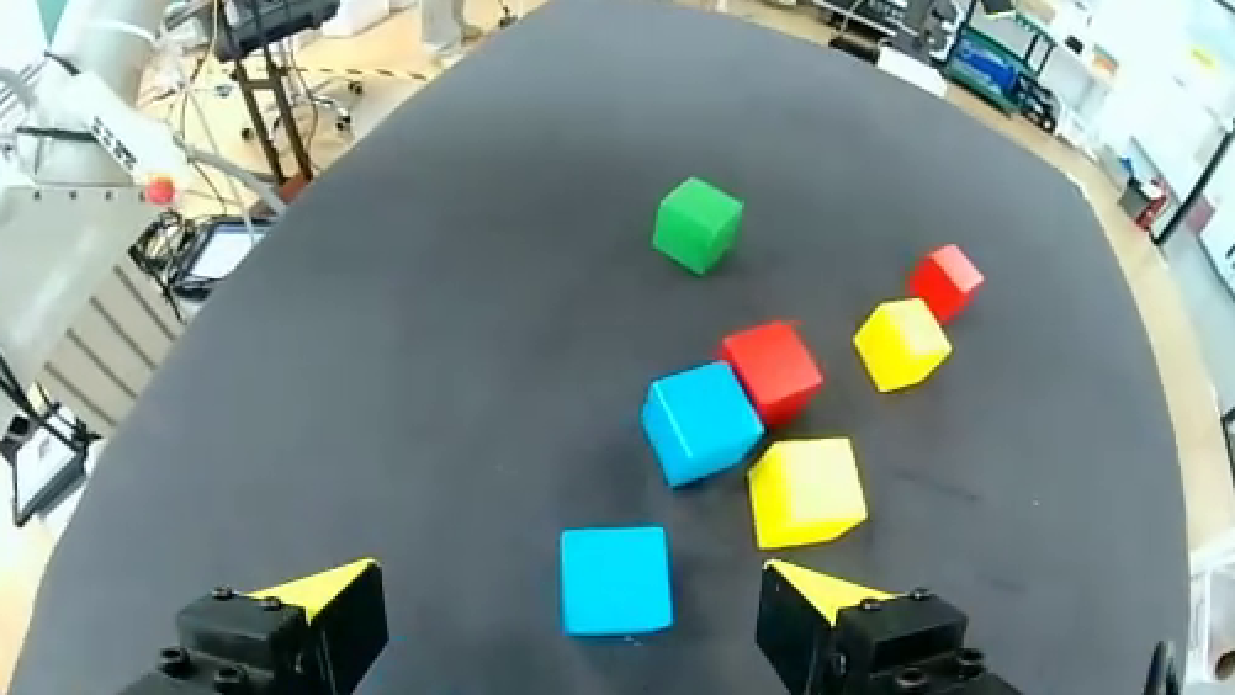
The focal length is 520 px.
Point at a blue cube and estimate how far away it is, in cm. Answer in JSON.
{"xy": [615, 587], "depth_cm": 13.8}
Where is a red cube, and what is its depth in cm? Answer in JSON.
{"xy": [767, 356], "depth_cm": 18.4}
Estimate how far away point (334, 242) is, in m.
0.241
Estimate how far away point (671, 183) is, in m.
0.277
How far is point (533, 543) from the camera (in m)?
0.173
